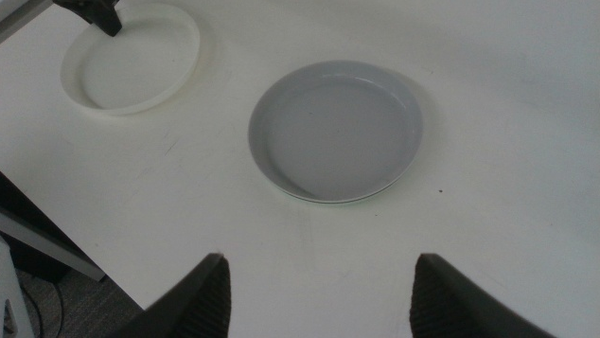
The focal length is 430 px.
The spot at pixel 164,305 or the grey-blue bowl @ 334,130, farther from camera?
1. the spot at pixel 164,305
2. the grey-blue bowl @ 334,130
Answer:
2. the grey-blue bowl @ 334,130
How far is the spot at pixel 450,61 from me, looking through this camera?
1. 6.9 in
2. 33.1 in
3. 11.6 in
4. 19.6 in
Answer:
4. 19.6 in
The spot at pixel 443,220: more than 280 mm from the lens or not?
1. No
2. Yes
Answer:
2. Yes
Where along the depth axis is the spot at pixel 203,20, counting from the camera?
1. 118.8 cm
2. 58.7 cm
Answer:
2. 58.7 cm
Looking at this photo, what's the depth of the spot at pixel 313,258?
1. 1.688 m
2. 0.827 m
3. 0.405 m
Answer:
3. 0.405 m
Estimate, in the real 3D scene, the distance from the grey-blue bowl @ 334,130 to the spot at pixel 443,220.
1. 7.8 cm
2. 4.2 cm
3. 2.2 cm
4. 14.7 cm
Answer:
4. 14.7 cm
